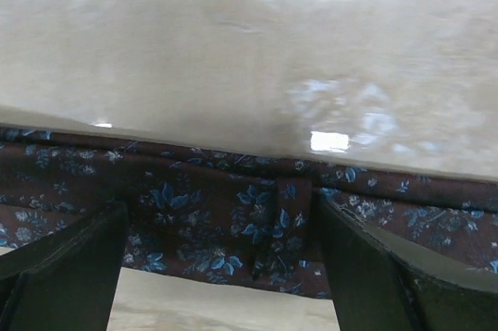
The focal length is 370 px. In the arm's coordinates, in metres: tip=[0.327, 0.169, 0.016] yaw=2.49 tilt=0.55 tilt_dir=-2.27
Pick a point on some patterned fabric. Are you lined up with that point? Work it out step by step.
Patterned fabric: pixel (218, 217)
Spot straight below the gripper: (221, 207)
Offset right in the picture ≈ -0.001 m
Offset up in the picture ≈ -0.003 m
Picture right, in the arm's axes = (cos(yaw), sin(yaw)) = (cos(2.49), sin(2.49)) = (-0.795, 0.606)
Picture up, in the arm's axes = (-sin(yaw), cos(yaw)) = (-0.606, -0.795)
Move = offset right × picture right + offset up × picture up = -0.001 × (-0.795, 0.606) + (-0.003) × (-0.606, -0.795) = (0.003, 0.002) m
New position = tip + move = (0.327, 0.169) + (0.003, 0.002) = (0.330, 0.171) m
Length of the move = √(0.003² + 0.002²) = 0.004 m
Lined up (within 0.02 m)? 0.004 < 0.02, so yes
